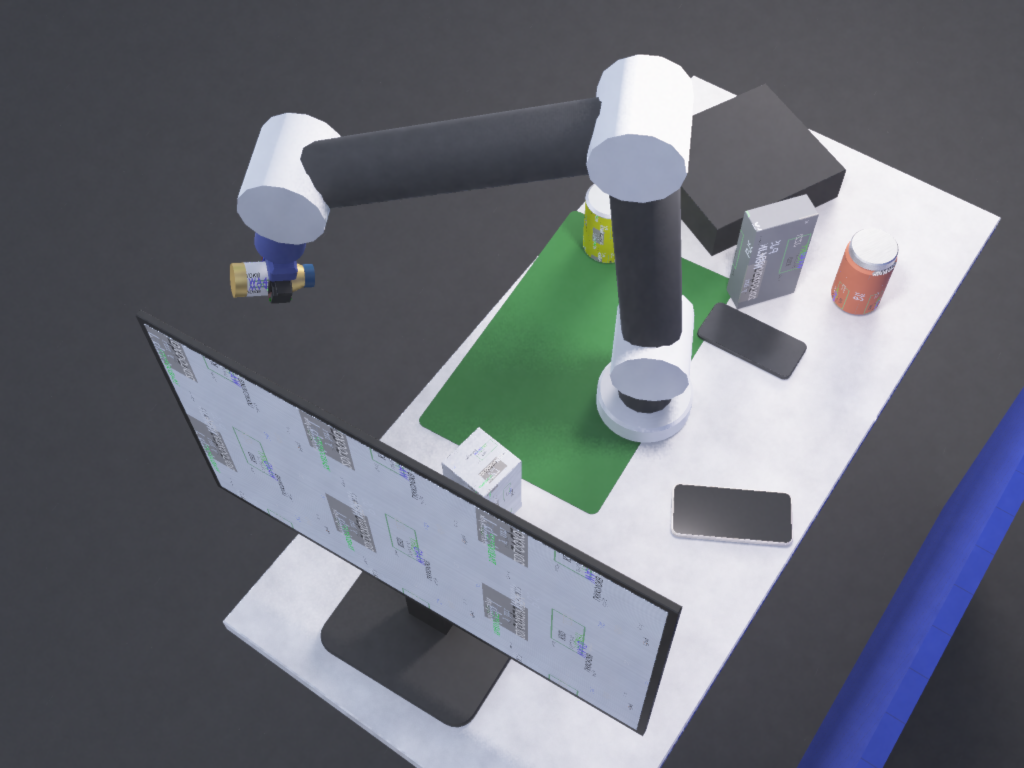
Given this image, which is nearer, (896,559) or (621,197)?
(621,197)

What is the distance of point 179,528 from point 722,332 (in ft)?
4.28

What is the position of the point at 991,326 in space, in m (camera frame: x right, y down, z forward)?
(1.088, -0.130, 2.712)

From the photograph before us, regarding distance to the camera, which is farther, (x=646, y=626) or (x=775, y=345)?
(x=775, y=345)

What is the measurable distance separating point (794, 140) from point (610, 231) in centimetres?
34.5

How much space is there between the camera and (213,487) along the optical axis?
2.52 m

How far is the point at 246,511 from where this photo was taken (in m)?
2.49

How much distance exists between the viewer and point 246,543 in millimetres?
2449

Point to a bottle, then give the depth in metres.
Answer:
[258,278], 1.493 metres

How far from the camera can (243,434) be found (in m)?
1.27

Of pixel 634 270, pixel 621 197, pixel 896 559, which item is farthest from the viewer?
pixel 896 559

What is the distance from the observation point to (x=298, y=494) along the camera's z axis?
1.32 metres

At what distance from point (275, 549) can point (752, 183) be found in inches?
49.10

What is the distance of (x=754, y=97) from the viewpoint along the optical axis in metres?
1.87

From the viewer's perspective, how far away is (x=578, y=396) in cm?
165.4

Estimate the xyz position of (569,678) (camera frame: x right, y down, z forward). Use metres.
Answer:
(0.062, 0.319, 1.293)

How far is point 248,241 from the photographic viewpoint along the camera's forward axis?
286.7 centimetres

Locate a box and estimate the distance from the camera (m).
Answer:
[486,470], 1.453 m

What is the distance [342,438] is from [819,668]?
1.49m
